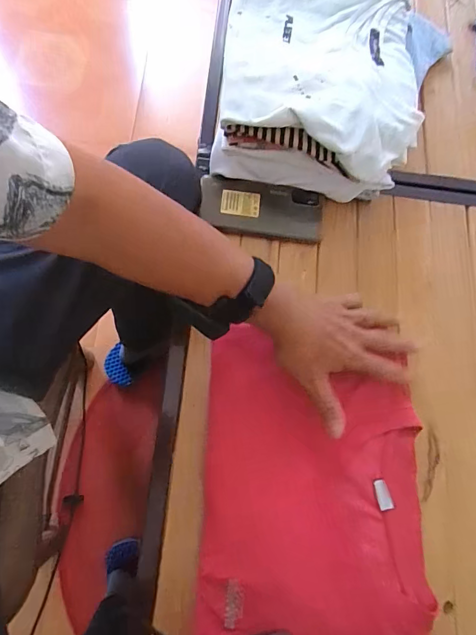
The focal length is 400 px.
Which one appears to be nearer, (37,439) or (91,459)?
(37,439)

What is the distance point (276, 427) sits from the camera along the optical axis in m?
0.45

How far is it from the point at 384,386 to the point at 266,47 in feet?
1.37

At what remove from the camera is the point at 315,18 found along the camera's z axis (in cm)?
50.4

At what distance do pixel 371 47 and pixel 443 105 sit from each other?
0.17 meters

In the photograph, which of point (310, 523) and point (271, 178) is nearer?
point (310, 523)

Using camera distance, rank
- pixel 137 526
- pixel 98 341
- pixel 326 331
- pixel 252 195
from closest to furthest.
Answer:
1. pixel 326 331
2. pixel 252 195
3. pixel 137 526
4. pixel 98 341

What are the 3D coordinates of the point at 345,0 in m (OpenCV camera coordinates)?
(0.139, -0.416, 0.512)

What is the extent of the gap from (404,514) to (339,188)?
373mm

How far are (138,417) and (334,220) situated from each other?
0.53 metres

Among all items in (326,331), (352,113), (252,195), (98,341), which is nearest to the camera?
(326,331)

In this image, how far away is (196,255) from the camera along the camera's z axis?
328 millimetres

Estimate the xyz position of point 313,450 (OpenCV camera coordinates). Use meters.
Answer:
(0.078, 0.142, 0.444)

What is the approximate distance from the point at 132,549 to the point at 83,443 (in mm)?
210

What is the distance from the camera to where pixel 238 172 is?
509 millimetres

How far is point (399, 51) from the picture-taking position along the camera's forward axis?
510 mm

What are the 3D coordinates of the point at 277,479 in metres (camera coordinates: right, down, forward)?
(0.040, 0.171, 0.437)

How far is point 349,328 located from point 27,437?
1.178ft

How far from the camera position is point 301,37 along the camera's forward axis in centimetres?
48.9

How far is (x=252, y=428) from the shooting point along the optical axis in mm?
449

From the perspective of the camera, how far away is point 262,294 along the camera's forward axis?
352 millimetres

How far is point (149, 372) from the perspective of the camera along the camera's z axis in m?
0.78

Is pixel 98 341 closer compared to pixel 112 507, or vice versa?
pixel 112 507
